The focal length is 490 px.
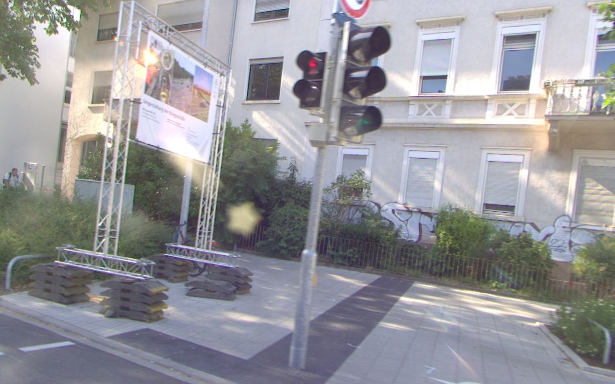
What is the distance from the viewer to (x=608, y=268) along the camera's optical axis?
12334mm

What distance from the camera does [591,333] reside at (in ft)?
22.6

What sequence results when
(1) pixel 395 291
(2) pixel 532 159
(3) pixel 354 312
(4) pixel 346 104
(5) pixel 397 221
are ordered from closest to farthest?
(4) pixel 346 104 < (3) pixel 354 312 < (1) pixel 395 291 < (2) pixel 532 159 < (5) pixel 397 221

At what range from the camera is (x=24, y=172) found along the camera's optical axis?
1265 inches

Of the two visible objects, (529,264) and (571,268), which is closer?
(529,264)

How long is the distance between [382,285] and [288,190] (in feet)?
16.5

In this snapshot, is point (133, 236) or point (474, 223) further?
point (474, 223)

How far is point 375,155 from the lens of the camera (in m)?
17.4

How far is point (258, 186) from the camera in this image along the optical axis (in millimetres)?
14768

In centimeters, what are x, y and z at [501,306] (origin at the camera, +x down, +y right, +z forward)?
(244, 429, 1065)

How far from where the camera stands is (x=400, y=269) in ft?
44.3

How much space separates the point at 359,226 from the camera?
14305 mm

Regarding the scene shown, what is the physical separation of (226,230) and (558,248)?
32.4 feet

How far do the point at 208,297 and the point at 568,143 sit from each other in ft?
38.8

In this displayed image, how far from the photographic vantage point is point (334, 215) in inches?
709

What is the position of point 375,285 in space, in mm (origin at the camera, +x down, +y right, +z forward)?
(2153, 1628, 11484)

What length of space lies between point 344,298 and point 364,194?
8.50 m

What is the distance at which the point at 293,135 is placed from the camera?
756 inches

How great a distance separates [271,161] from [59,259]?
26.0 ft

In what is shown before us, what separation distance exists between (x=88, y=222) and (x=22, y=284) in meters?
2.85

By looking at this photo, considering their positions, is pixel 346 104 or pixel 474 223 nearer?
pixel 346 104

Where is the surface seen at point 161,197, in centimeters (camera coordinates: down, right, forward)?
(18, -479, 1586)

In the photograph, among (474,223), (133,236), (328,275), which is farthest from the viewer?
(474,223)
